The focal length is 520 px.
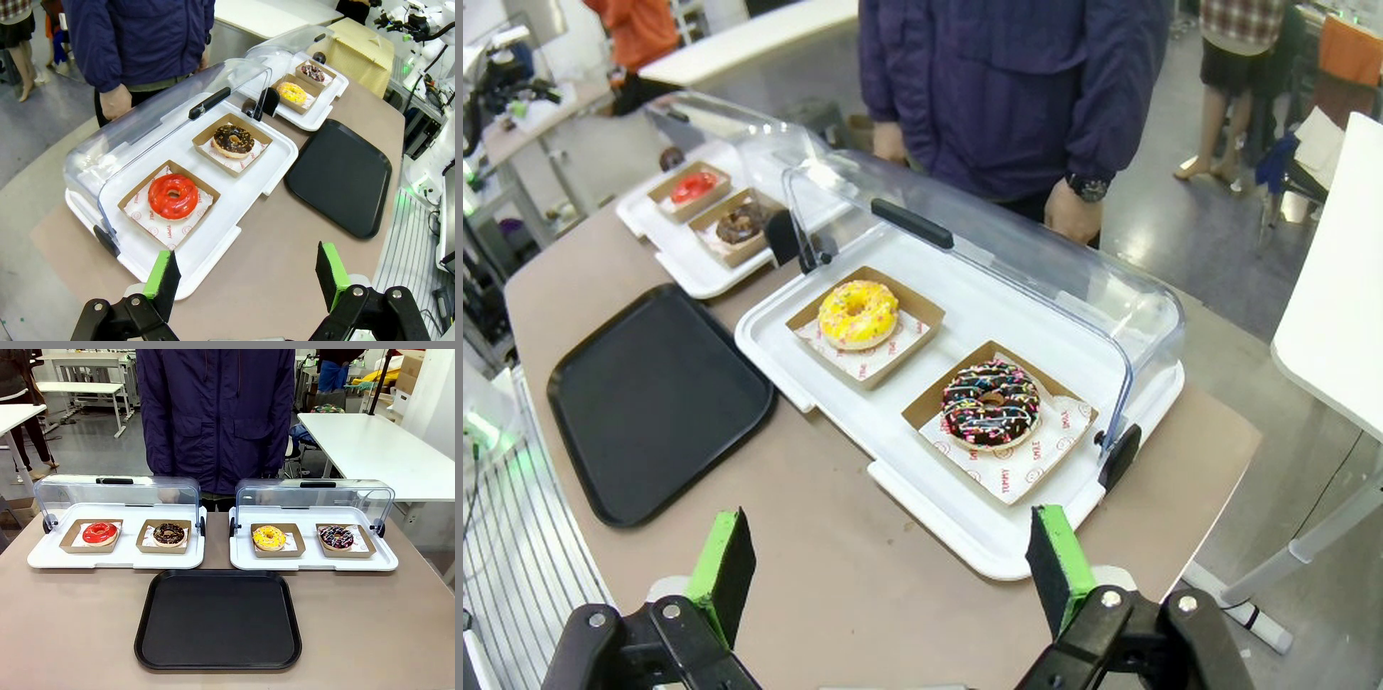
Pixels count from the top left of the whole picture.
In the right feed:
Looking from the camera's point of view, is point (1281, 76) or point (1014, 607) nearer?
point (1014, 607)

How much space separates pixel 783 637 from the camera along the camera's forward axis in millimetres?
398

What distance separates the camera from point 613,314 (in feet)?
2.312

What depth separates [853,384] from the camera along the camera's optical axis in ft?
1.830

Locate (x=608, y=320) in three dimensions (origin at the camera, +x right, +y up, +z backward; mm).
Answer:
(-477, 55, -683)

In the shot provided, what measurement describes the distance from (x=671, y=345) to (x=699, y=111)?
0.381 meters

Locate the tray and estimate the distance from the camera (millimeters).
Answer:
(651,396), 593 millimeters

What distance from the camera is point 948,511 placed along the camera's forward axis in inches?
17.59

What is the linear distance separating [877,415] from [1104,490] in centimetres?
23.6

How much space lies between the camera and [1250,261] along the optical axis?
1876 millimetres

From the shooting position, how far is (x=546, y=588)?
0.563 m

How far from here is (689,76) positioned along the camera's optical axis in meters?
1.260

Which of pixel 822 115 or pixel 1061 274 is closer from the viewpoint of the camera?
pixel 1061 274

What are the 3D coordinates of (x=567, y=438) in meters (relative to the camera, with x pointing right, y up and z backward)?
(-0.461, -0.106, -0.556)

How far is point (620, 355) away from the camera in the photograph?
647 mm

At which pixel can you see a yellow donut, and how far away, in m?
(859,312), 0.595 m

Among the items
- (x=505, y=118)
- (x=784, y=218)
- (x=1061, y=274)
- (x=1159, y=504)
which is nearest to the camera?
(x=1061, y=274)

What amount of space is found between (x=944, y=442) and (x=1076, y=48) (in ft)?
1.674

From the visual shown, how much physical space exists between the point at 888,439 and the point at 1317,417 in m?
1.589
